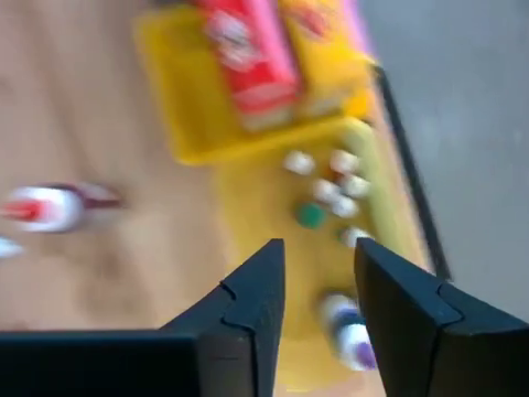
**How far past the fingertips, in the pointing direction, is the yellow tray near column 208, row 137? Answer in a sentence.**
The approach-axis offset between the TCP and the yellow tray near column 208, row 137 is 22.1 cm.

**How far is the small bottle near column 51, row 208 from where the fingertips are? Answer in a sentence.**
The Euclidean distance from the gripper fingertips to the small bottle near column 51, row 208 is 20.8 cm.

**which way to nudge the arm for the yellow tray near column 208, row 137, left or right
Answer in a sentence.**
To center on the yellow tray near column 208, row 137, the arm must translate left.

